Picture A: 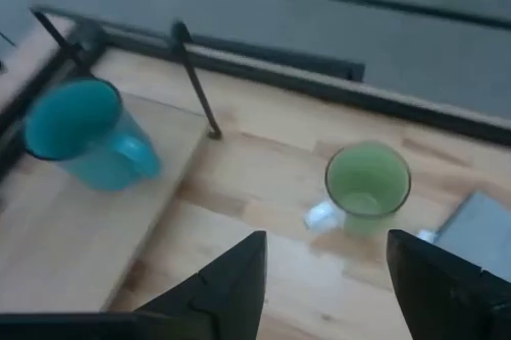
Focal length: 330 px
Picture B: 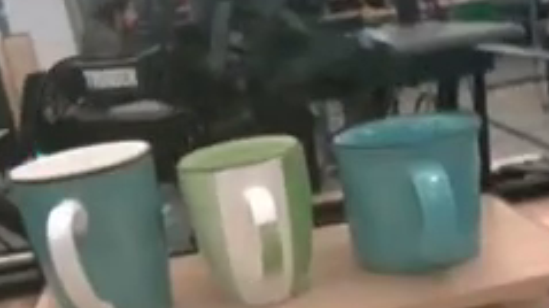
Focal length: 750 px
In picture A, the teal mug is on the left.
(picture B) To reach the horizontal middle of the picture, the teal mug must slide left.
